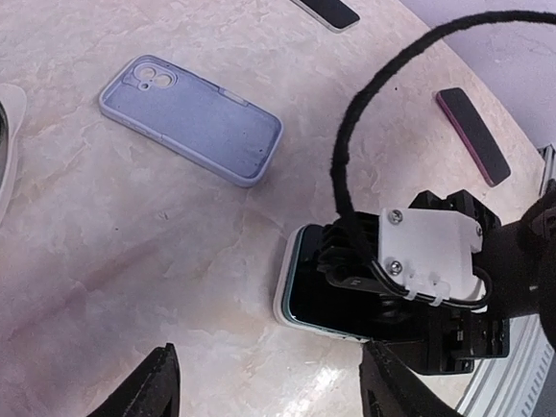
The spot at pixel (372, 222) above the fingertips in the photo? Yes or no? Yes
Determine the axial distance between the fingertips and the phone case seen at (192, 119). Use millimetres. Roughly 213 mm
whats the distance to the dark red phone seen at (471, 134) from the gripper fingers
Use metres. Roughly 0.417 m
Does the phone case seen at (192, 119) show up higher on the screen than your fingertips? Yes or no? Yes
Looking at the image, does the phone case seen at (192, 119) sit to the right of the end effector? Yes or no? No
